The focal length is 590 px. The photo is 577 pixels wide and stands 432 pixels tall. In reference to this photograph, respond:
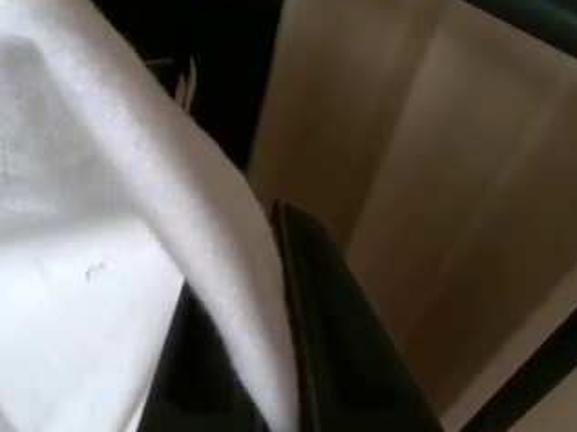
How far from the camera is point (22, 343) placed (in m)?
0.148

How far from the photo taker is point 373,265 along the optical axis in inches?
29.11

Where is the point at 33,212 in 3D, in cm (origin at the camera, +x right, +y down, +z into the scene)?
(-5.8, -0.1, 12.8)

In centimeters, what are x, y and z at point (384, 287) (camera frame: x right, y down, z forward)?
(11.5, 8.9, 74.1)

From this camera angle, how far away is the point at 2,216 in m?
0.129

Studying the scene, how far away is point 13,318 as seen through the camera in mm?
147

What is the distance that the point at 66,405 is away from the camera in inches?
5.69

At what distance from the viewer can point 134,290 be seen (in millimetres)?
129

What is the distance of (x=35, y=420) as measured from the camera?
152 mm

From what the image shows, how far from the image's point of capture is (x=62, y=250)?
0.135 m

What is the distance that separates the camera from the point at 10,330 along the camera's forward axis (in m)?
0.149
